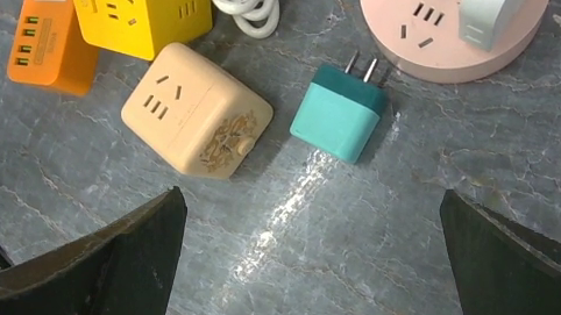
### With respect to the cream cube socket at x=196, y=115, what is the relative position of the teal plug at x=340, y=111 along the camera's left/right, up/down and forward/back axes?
77 millimeters right, 3 millimeters up and 10 millimeters forward

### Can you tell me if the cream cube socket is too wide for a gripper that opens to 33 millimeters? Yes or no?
yes

